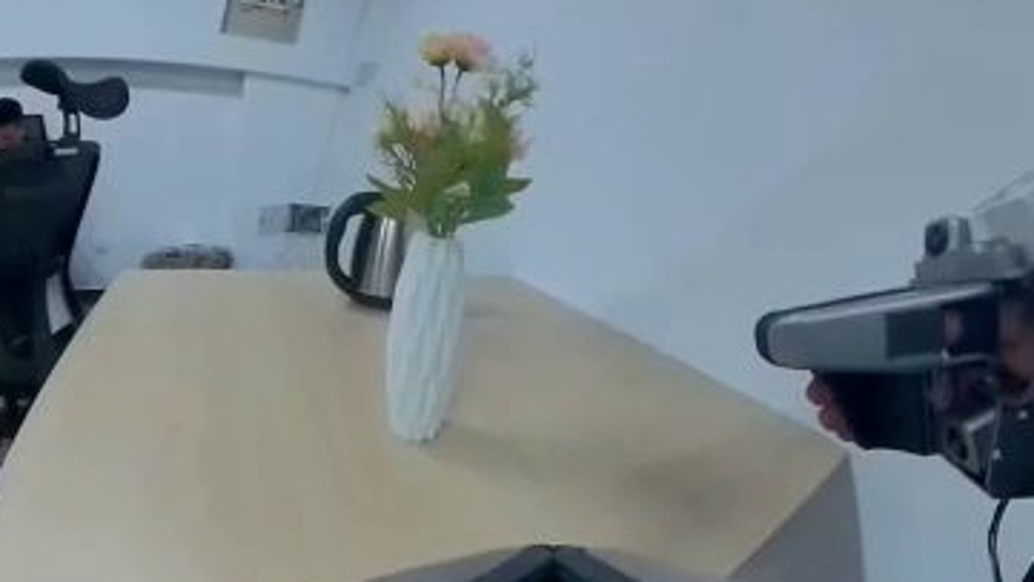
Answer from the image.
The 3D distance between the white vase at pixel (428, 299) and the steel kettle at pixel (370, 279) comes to 462 mm.
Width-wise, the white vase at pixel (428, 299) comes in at 66 mm.
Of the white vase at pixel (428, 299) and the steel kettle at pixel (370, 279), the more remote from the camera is the steel kettle.
